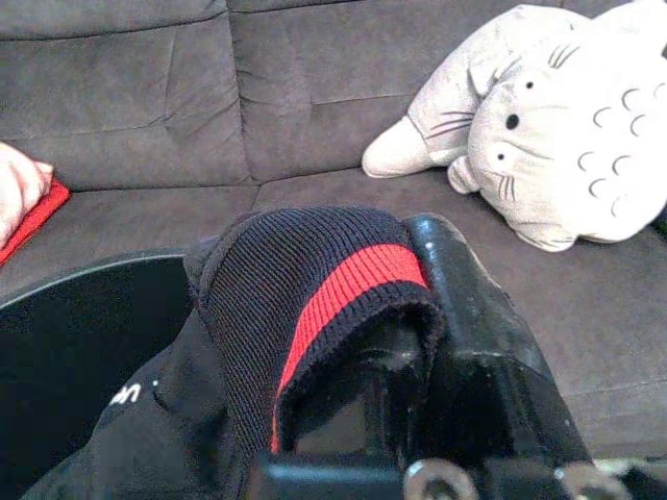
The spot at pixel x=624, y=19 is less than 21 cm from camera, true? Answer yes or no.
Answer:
no
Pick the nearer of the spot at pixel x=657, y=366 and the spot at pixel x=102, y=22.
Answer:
spot at pixel x=657, y=366
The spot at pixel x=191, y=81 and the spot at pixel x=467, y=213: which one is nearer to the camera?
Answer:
spot at pixel x=467, y=213
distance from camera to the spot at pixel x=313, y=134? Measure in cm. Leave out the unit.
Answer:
80
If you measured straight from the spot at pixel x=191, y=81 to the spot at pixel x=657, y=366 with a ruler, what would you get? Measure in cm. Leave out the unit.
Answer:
87
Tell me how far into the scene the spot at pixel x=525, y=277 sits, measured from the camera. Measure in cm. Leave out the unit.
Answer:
57
